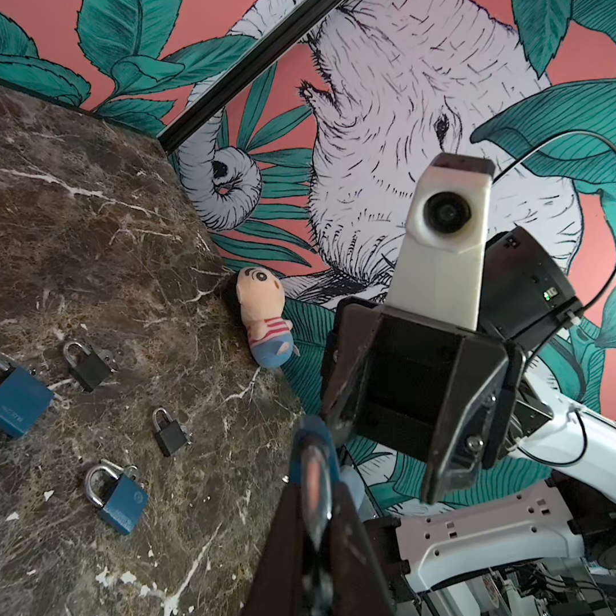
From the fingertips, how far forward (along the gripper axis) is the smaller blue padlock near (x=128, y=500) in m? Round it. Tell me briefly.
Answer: Close to 0.18 m.
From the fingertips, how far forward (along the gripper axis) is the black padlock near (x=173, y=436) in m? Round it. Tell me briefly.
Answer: Close to 0.27 m.
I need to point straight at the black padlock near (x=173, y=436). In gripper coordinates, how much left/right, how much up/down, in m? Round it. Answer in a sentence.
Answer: Go 0.16 m to the left and 0.26 m down.
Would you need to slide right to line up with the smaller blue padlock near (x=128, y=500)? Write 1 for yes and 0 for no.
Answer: 0
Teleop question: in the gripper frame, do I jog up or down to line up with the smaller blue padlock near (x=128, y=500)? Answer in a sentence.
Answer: Move down.
